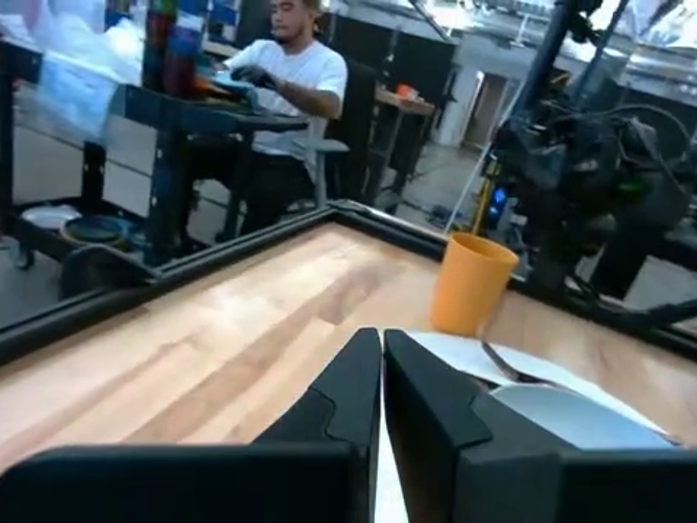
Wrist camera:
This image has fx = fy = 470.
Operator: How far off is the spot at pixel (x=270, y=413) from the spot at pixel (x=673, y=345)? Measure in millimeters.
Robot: Roughly 609 millimeters
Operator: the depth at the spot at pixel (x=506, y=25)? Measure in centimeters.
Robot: Roughly 326 centimeters
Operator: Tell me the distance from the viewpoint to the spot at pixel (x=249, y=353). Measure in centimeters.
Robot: Roughly 36 centimeters
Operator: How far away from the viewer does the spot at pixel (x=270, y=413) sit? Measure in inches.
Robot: Roughly 12 inches
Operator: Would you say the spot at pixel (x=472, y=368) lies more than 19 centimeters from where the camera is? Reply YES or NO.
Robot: YES
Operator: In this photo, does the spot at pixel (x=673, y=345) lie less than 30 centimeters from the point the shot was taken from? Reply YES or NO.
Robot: NO
